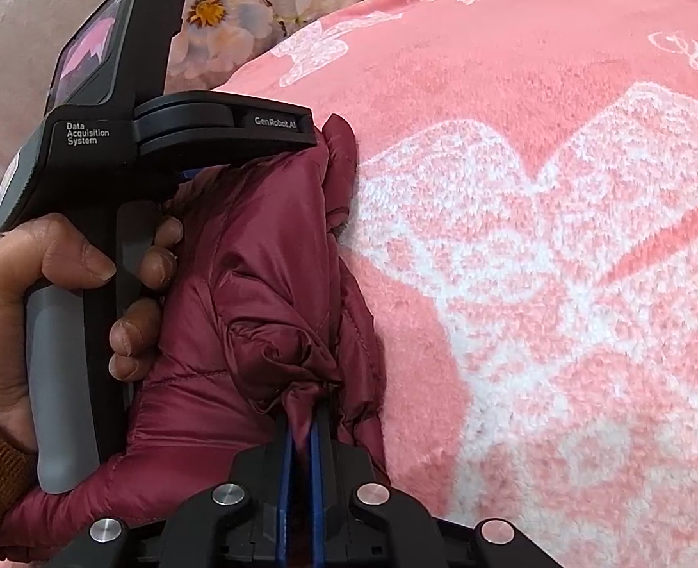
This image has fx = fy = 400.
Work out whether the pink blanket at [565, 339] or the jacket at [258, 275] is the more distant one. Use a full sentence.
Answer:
Between the pink blanket at [565, 339] and the jacket at [258, 275], the more distant from the lens is the jacket.
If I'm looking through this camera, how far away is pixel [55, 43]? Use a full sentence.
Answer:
Seen from the camera, pixel [55, 43] lies at a depth of 44.9 cm.
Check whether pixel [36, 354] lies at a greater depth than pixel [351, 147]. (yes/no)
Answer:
No.
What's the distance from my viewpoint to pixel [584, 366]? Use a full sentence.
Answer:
From where the picture was taken, pixel [584, 366] is about 9.2 cm away.
